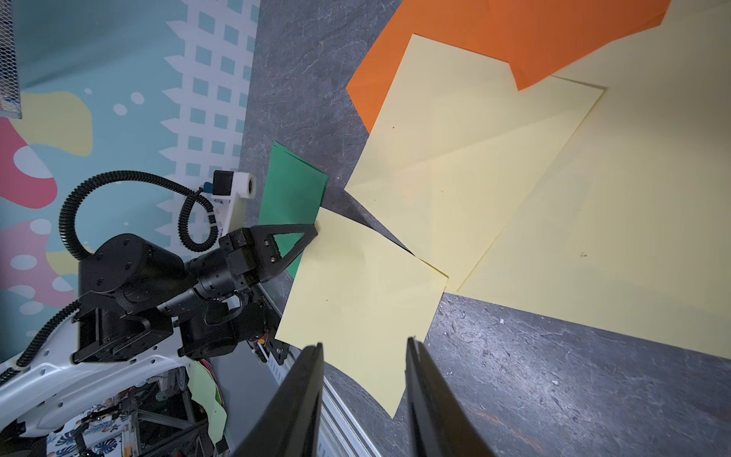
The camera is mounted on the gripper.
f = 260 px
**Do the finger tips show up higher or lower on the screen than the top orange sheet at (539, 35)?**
In the photo, the finger tips appear lower than the top orange sheet at (539, 35).

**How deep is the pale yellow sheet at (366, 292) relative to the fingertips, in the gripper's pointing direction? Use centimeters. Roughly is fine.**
21 centimeters.

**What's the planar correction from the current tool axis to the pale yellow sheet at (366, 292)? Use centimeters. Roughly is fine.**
1 centimeter to the right, then 15 centimeters down.

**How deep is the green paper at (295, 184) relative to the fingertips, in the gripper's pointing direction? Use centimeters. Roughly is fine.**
38 centimeters.

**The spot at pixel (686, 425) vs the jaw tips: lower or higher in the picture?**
In the picture, the spot at pixel (686, 425) appears lower than the jaw tips.

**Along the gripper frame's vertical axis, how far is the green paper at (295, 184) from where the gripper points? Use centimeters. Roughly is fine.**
The up/down move of the end effector in its own frame that lines it up with the green paper at (295, 184) is 6 centimeters down.

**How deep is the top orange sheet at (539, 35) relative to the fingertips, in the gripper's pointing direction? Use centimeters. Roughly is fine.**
19 centimeters.

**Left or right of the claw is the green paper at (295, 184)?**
Left.

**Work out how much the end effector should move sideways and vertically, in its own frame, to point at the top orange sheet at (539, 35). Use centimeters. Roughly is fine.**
Go 14 centimeters to the right and 12 centimeters up.

